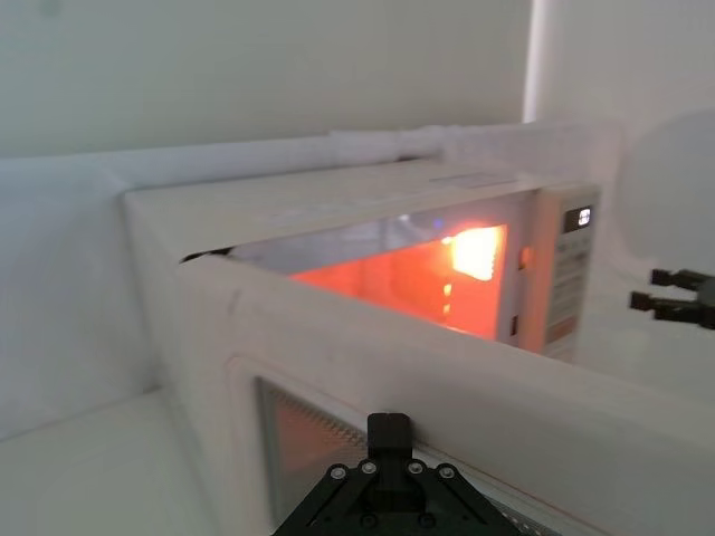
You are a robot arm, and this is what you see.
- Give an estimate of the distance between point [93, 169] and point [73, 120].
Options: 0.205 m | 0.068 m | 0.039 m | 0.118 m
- 0.118 m
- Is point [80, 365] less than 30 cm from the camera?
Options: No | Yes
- No
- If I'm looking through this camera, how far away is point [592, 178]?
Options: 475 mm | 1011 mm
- 1011 mm
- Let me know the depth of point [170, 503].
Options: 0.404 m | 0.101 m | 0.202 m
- 0.404 m
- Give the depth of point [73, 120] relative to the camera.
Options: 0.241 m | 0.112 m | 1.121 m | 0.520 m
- 0.520 m
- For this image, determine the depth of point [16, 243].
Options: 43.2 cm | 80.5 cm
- 43.2 cm
